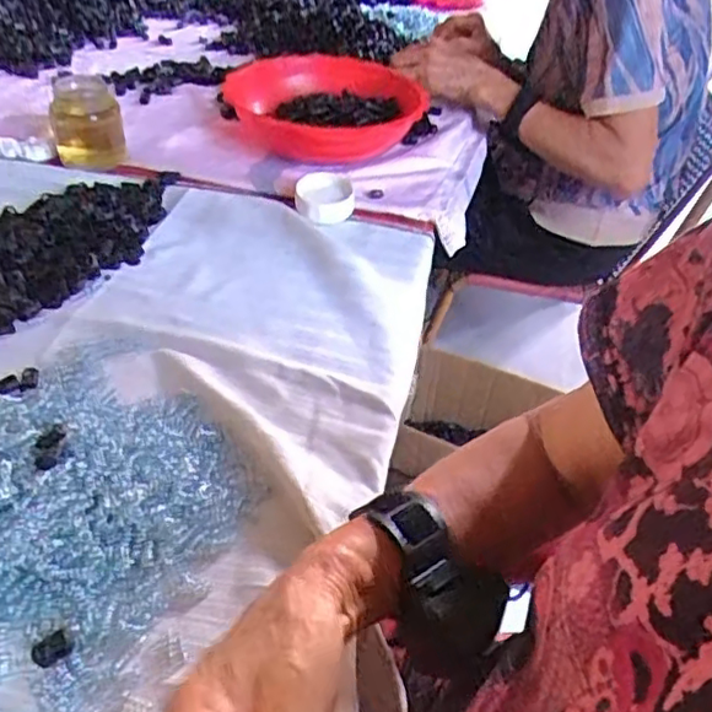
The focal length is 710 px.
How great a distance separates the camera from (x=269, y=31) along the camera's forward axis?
134.0cm

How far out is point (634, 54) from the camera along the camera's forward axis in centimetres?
88.0

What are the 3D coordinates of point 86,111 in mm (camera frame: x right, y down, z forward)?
(-295, -268, 782)

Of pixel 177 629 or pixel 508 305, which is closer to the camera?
pixel 177 629

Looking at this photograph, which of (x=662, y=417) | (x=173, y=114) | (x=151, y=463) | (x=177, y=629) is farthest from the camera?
(x=173, y=114)

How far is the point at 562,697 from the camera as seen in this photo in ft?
0.870

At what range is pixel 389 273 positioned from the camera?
2.323 ft

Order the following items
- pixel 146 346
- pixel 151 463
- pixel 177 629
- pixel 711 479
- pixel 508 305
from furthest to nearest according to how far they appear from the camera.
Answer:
pixel 508 305, pixel 146 346, pixel 151 463, pixel 177 629, pixel 711 479

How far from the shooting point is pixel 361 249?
72.1 centimetres

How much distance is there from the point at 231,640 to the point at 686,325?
0.761 feet

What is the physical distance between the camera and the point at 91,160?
84.0 centimetres

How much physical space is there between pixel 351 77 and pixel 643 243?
50.1 cm

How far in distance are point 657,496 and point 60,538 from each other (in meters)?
0.324

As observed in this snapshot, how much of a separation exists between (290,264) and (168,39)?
2.238 ft

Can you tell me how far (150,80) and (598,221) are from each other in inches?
26.81

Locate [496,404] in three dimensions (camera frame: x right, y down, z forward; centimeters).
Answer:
(22.3, 7.7, 113.4)

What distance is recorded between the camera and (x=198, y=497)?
18.05 inches

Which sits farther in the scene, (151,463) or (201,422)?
(201,422)

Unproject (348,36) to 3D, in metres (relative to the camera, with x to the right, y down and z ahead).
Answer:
(-0.014, -0.555, 1.240)

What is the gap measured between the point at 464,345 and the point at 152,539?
1065 mm

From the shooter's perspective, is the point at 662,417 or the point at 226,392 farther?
the point at 226,392

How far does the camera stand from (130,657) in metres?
0.383

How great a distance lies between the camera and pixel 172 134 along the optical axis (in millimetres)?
894
